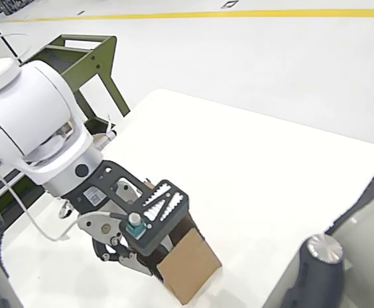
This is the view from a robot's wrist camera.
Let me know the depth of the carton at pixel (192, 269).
43 cm.
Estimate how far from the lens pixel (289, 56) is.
186 cm.
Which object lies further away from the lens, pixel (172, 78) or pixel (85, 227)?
Pixel (172, 78).
